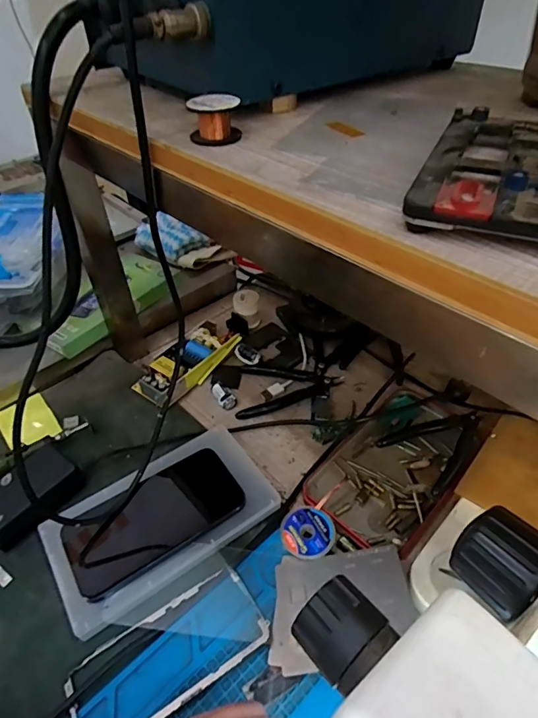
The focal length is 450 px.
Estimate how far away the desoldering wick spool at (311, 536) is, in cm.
39.0
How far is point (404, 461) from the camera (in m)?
0.43
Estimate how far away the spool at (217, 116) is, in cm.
25.8
